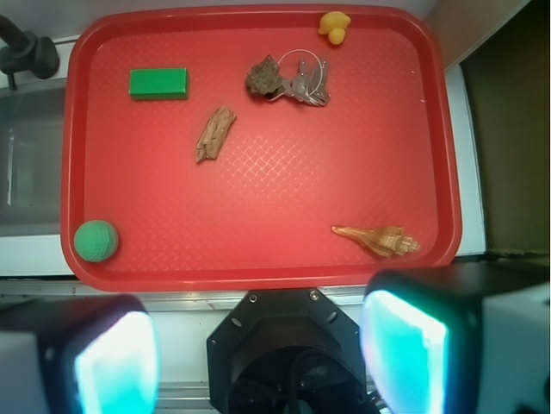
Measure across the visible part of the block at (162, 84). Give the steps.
Physical size ≈ 6.7 cm
Edges: (129, 84), (188, 84)
Size in the image = 188 − 129 = 59 px
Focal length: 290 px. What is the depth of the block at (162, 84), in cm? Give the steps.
Distance = focal length × physical size ÷ size in the image = 290 × 6.7 ÷ 59 = 32.9 cm
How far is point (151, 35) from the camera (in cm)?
32.3
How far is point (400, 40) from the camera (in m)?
0.329
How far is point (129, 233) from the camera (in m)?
0.303
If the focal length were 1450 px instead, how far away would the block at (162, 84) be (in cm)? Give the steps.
Distance = focal length × physical size ÷ size in the image = 1450 × 6.7 ÷ 59 = 164.7 cm
